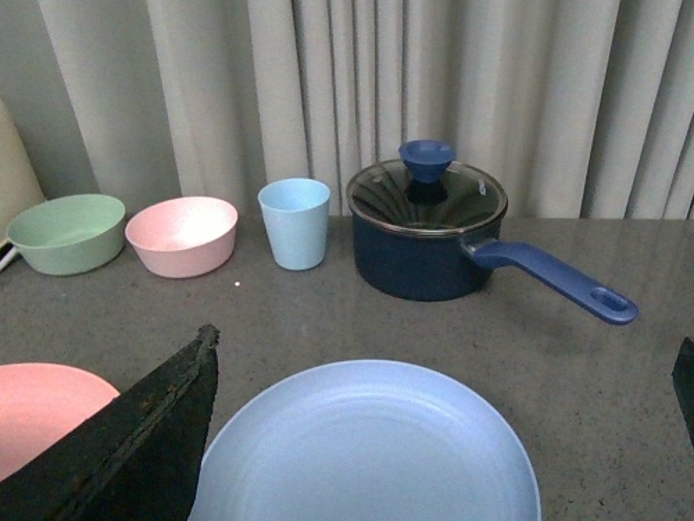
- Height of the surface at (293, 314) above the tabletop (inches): 0.0
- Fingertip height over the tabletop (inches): 11.1
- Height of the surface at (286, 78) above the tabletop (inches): 7.3
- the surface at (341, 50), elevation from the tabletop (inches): 8.6
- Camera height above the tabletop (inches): 13.8
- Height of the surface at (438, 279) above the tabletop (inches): 1.2
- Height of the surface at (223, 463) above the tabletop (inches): 1.0
